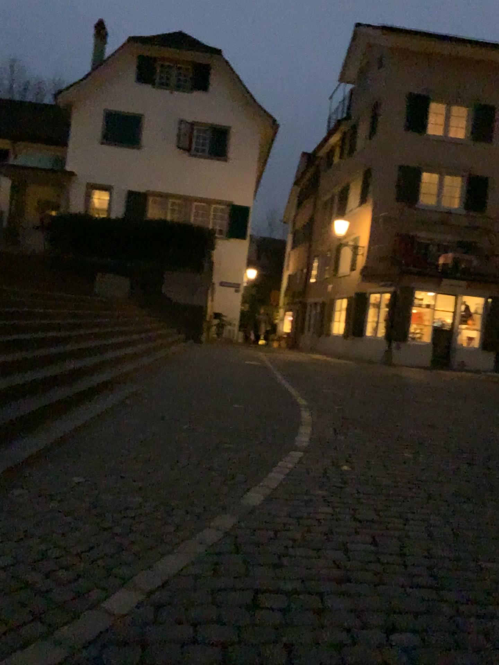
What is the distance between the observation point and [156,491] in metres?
3.77

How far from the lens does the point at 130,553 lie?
2.85 meters

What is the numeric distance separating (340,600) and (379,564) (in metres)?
0.50

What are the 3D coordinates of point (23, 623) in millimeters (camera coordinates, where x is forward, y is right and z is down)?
(2184, -886, 1175)

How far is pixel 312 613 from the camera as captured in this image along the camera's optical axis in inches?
96.9

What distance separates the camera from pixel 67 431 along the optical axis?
478cm

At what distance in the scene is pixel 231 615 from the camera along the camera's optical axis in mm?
2395

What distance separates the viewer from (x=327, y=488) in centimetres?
424

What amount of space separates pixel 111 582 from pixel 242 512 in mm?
1205

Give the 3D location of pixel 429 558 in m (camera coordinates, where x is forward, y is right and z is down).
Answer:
(3.13, 1.02, 1.32)

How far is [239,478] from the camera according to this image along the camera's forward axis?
432 cm

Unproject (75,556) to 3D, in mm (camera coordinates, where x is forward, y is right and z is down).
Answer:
(2740, -855, 1140)

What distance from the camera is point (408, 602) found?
103 inches

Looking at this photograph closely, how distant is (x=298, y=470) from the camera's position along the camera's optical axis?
4.67 meters
